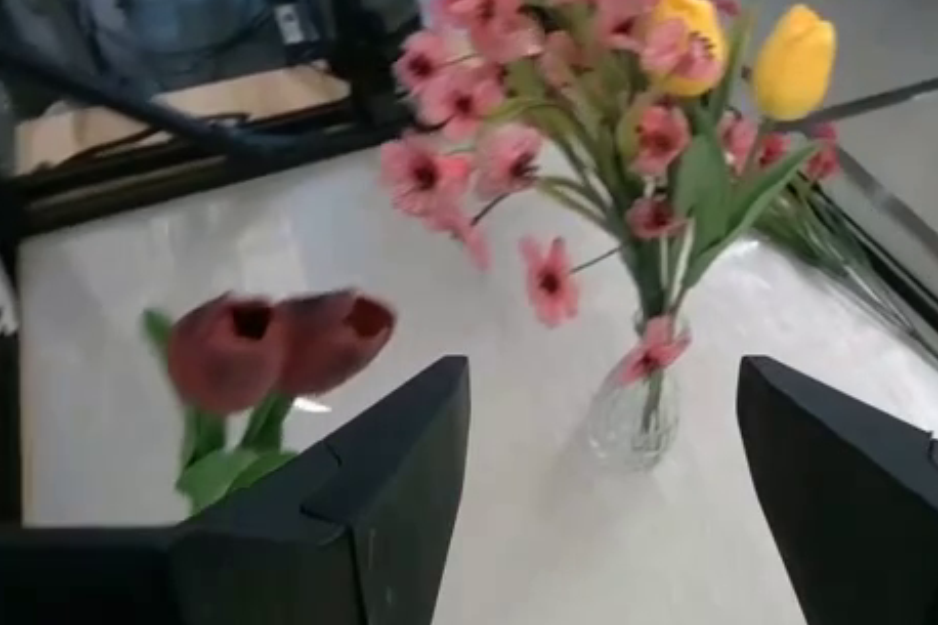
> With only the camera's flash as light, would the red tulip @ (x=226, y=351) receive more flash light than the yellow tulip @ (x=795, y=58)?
yes
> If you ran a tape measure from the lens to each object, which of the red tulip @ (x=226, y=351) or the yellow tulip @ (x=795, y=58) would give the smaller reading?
the red tulip
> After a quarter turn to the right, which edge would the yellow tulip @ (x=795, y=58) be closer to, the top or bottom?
bottom
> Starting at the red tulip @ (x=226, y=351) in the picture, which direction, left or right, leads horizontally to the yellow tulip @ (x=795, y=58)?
right
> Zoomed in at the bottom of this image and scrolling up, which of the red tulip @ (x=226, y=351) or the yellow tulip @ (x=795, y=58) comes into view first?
the red tulip
